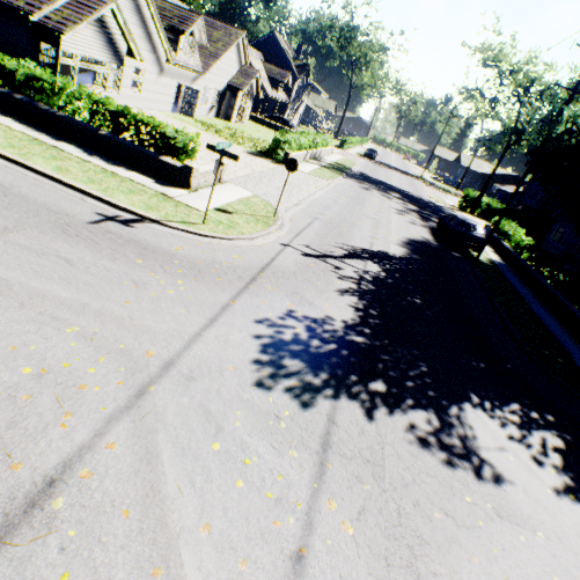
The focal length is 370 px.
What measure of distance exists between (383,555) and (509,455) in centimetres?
368

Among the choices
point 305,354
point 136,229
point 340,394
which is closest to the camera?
point 340,394

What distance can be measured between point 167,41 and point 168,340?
79.1 ft

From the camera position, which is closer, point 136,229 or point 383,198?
point 136,229

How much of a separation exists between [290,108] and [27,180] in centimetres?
5091

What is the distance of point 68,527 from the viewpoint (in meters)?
3.91

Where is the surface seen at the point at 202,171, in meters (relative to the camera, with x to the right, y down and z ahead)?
(-3.21, -4.42, 13.67)

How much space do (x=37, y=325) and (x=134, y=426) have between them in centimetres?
234

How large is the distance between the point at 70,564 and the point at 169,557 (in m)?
0.84

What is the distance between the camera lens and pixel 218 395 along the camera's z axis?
5865 millimetres

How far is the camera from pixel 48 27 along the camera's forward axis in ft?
50.9

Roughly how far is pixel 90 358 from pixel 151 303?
1.71 metres

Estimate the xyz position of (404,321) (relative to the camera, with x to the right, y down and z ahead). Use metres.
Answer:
(3.22, 0.84, 10.20)

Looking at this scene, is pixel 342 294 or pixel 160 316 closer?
pixel 160 316

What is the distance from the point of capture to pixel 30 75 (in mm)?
14062

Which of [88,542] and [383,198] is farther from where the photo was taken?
[383,198]

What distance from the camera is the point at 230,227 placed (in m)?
11.6

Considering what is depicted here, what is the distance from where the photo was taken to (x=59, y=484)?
4.20 metres

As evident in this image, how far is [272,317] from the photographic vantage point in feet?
26.8

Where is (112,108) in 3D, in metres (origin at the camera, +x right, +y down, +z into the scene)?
(-6.36, -6.63, 13.44)

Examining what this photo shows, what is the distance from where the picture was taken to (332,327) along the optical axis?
341 inches

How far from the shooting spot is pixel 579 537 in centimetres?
571

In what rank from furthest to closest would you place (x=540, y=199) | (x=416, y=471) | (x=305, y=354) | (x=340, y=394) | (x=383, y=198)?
(x=540, y=199) → (x=383, y=198) → (x=305, y=354) → (x=340, y=394) → (x=416, y=471)
